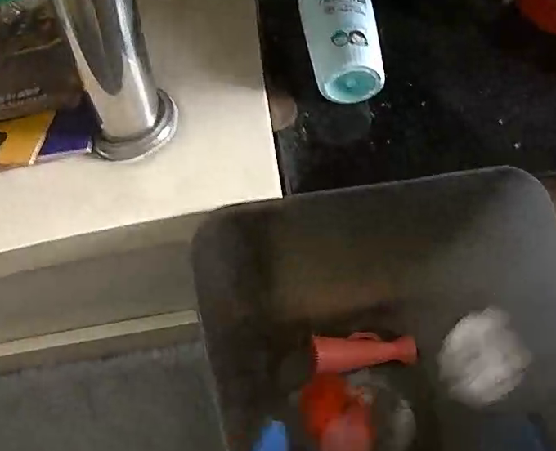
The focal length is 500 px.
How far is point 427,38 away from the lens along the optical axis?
323 millimetres

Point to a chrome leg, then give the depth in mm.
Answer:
[117,73], 224 mm

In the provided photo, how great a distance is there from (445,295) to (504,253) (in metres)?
0.041

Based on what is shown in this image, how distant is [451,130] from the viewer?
0.286 metres

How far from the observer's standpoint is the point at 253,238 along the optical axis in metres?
0.237

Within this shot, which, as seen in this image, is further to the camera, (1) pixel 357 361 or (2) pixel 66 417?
(2) pixel 66 417

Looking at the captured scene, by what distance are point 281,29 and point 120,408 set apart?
0.326 m

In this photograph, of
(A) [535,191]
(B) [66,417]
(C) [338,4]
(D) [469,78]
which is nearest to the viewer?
(A) [535,191]

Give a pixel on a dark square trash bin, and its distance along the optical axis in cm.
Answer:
(239, 295), 22.4 cm

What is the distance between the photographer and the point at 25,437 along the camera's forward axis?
0.393 meters

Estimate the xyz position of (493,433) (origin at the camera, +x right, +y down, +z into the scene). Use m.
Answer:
(0.093, 0.092, 0.194)

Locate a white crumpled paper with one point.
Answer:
(480, 357)

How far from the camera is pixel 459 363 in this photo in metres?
0.209

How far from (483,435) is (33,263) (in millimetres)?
248

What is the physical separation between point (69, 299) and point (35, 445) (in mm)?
181

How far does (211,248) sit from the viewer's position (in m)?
0.234

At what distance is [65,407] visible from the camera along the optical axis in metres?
0.405

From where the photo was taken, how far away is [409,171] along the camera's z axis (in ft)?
0.893

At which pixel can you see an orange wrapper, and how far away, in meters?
[338, 417], 0.200 meters

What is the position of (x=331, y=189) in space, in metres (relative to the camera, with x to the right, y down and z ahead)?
(0.026, -0.018, 0.250)

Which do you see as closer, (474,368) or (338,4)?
(474,368)

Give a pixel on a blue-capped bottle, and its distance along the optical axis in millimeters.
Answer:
(338, 25), 271 millimeters
